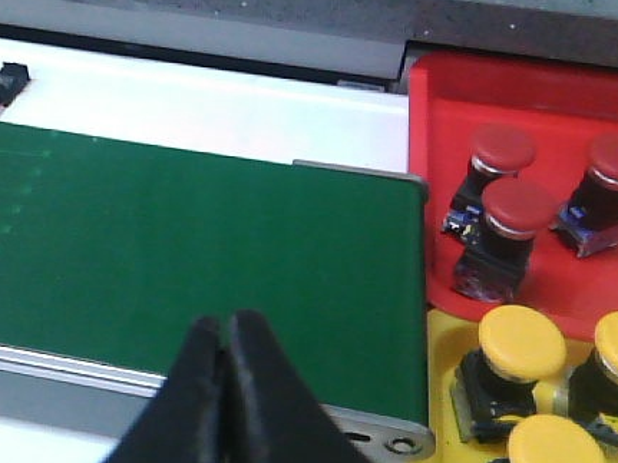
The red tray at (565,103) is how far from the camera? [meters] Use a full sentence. The depth of the red tray at (565,103) is 0.549 m.
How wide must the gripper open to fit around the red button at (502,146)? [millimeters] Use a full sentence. The breadth of the red button at (502,146) is about 36 mm.
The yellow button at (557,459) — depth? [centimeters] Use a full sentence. Looking through the camera, the yellow button at (557,459) is about 28.3 cm away.
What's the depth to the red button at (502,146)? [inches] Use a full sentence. The red button at (502,146) lies at roughly 16.3 in from the camera.
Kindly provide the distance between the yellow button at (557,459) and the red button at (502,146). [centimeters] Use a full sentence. A string stretched from the yellow button at (557,459) to the red button at (502,146) would measure 18.7 cm.
